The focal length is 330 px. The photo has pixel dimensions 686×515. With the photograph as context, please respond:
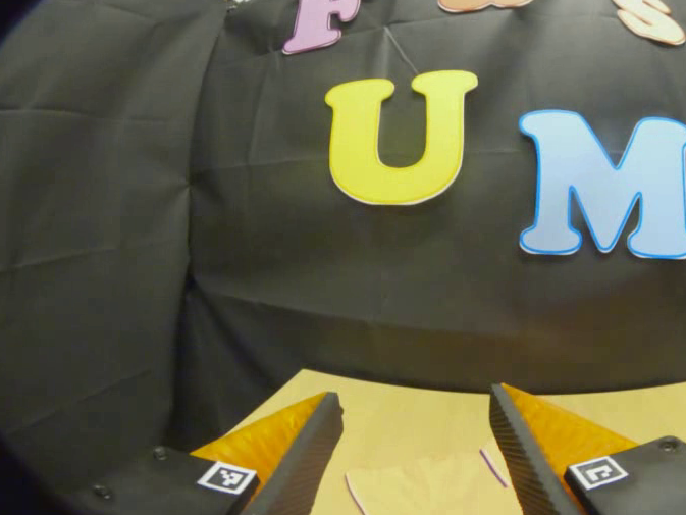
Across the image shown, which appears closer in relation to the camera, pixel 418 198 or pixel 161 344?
pixel 418 198

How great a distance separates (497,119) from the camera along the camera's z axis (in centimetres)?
59.6

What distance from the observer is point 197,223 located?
978 millimetres

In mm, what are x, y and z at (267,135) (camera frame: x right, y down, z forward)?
(-242, -405, 888)

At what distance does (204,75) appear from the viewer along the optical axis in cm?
104.2

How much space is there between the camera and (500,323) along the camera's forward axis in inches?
23.87

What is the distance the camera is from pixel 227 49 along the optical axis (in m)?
1.008

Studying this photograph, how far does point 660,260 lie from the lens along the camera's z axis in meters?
0.438

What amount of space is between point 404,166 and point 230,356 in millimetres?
797

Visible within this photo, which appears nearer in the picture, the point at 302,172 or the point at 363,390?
the point at 363,390

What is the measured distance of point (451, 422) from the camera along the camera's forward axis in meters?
0.538

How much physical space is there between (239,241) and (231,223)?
66 millimetres

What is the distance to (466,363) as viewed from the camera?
0.642m

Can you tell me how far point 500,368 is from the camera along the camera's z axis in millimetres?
613

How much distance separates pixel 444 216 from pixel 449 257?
0.099 m

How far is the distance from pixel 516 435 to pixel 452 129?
27.73 inches

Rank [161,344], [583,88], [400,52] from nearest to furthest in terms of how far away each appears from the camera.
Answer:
1. [583,88]
2. [400,52]
3. [161,344]

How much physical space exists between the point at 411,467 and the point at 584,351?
1.526ft

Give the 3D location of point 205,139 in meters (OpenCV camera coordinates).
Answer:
(-0.508, -0.453, 0.999)

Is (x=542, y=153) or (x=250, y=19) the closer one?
(x=542, y=153)

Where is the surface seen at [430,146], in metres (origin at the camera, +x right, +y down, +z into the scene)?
(0.188, -0.283, 0.662)

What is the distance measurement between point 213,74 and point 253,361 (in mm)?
1174

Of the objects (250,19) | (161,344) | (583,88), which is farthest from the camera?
(250,19)
